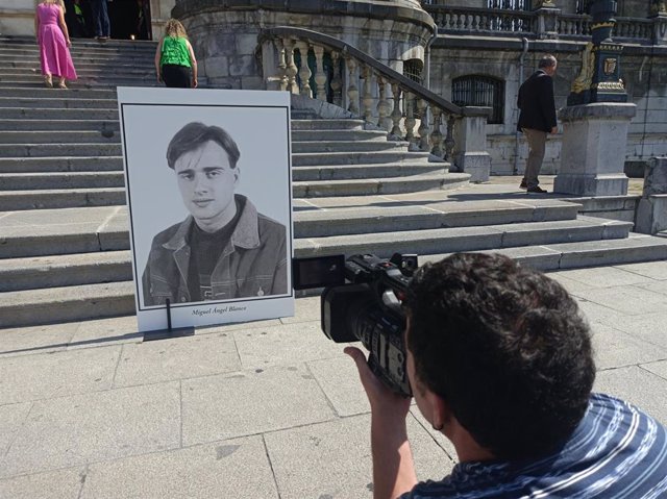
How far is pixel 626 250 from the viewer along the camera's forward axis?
5.59m

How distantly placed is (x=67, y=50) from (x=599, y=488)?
10610 millimetres

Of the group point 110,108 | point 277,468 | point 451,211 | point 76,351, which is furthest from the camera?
point 110,108

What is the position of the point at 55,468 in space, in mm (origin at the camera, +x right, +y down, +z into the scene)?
(-1212, 955, 2129)

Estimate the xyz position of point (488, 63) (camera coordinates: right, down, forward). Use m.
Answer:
(5.25, -6.33, 16.56)

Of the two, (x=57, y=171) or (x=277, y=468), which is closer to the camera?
(x=277, y=468)

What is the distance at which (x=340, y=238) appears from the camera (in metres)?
4.99

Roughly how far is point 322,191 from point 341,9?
624 cm

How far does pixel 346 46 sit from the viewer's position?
8781 mm

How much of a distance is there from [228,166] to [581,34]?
1864cm

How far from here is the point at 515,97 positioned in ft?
55.9

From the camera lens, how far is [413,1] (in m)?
12.5

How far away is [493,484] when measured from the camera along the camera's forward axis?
2.68 feet

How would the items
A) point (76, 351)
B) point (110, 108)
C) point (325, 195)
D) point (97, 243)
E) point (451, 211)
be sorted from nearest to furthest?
point (76, 351) < point (97, 243) < point (451, 211) < point (325, 195) < point (110, 108)

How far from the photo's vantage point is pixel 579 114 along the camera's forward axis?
6.93m

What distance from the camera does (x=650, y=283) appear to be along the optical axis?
15.7 feet

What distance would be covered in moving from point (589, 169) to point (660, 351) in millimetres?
4481

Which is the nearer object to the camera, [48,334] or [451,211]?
[48,334]

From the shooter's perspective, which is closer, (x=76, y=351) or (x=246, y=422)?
(x=246, y=422)

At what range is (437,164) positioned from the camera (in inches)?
330

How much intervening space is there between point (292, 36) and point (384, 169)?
3.39 m

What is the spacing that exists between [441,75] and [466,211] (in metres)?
12.0

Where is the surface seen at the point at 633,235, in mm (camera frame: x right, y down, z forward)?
(3833, -173, 6242)
